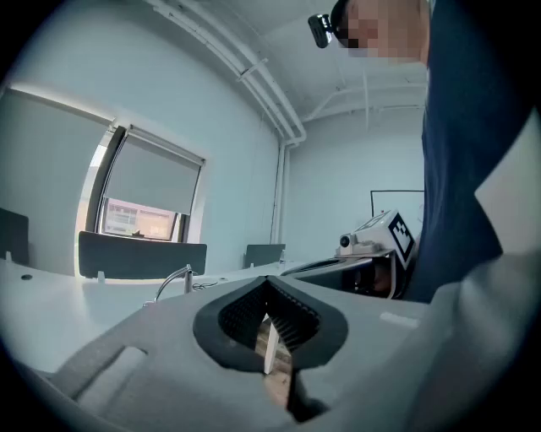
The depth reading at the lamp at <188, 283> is 1 foot.
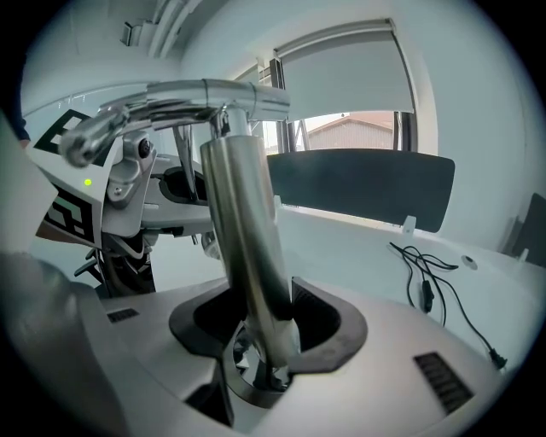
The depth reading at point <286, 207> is 2 feet.
